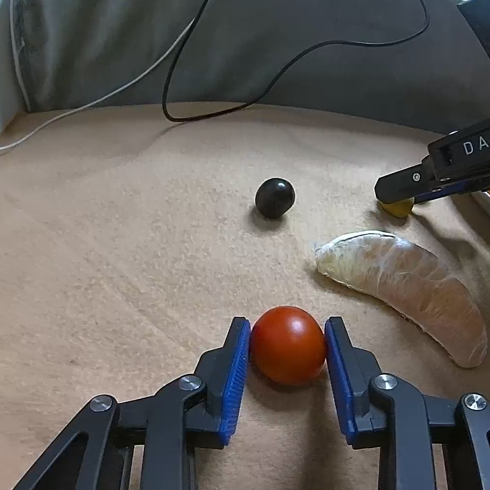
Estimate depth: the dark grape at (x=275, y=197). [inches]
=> ~6.7 inches.
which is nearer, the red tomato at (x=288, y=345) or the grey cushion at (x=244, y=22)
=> The red tomato.
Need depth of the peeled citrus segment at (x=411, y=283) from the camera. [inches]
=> ~5.8 inches.
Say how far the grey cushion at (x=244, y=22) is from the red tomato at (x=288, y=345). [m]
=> ~0.274 metres.
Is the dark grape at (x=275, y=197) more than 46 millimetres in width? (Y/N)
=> N.
